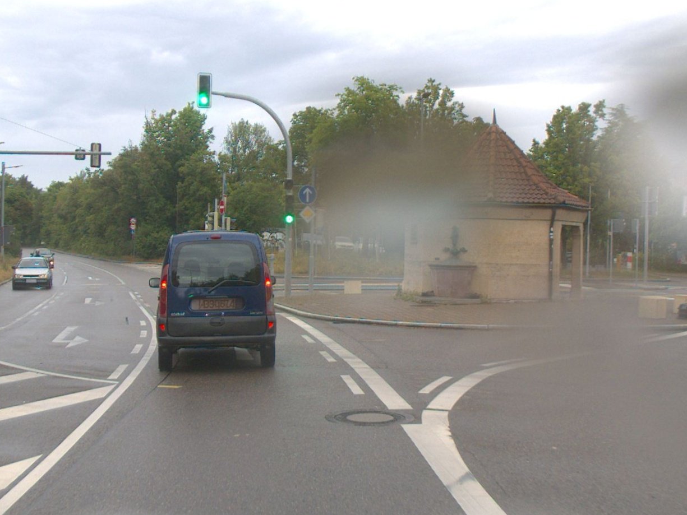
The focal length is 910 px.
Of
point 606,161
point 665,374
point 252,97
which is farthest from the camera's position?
point 606,161

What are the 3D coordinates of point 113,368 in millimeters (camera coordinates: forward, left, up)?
(12489, 3207, -1475)

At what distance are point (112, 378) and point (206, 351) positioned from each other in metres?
1.25

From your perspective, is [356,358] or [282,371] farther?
[356,358]

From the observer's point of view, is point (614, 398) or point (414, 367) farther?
point (414, 367)

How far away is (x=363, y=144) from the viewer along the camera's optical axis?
6007 centimetres

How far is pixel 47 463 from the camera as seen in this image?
681 centimetres

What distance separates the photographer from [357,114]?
185ft

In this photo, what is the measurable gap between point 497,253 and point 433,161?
27.5m

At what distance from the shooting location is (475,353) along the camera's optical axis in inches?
569

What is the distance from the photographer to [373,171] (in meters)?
56.8

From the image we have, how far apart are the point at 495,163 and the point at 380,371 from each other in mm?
14868

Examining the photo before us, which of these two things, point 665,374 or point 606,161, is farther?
point 606,161

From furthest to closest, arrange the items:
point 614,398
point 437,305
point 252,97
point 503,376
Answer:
point 252,97
point 437,305
point 503,376
point 614,398

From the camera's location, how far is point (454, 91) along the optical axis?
61.1m

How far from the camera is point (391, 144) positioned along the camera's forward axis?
57.1 m

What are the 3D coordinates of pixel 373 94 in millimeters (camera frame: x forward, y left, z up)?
(58154, -1905, 9976)

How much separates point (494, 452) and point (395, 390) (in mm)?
3210

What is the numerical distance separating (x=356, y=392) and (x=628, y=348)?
7.68 meters

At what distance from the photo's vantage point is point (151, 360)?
13378 millimetres

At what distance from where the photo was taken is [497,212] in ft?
80.3

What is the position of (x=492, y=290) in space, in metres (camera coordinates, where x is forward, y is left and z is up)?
(24.55, -3.98, -0.85)

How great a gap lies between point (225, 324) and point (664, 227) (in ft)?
222
